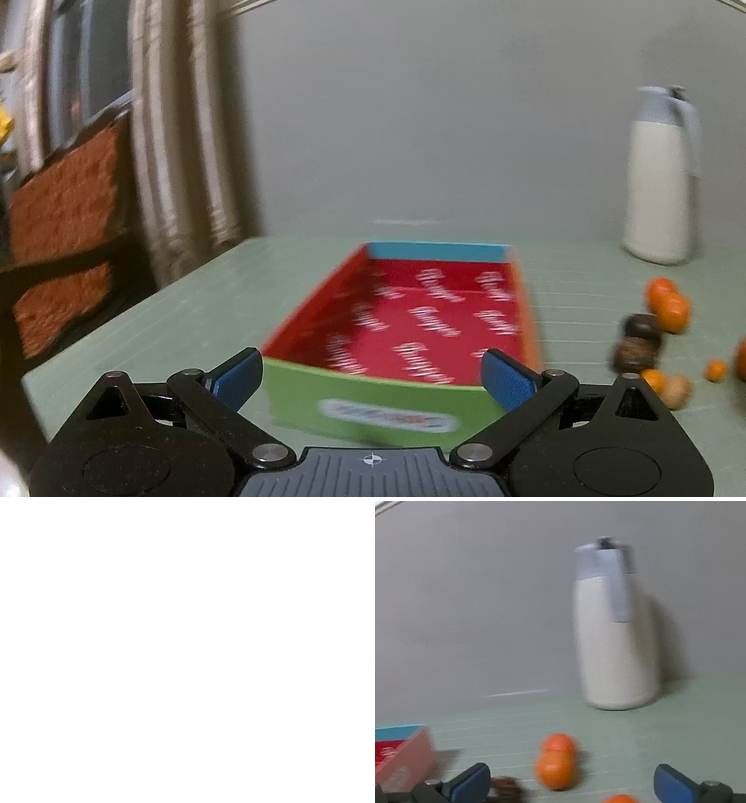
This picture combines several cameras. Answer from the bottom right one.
Find the distance between the surface at 743,751 and the camera.
Answer: The surface at 743,751 sits about 26.8 centimetres away.
Tell me how far into the scene the surface at 500,616 sits, measured from the camera.
Answer: 60.3 centimetres or so.
farther from camera: the surface at 675,566 than the cream jug at 615,653? (Y/N)
Answer: Y
am i right that the surface at 610,576 is further from camera than the surface at 568,548
(Y/N)
Answer: N
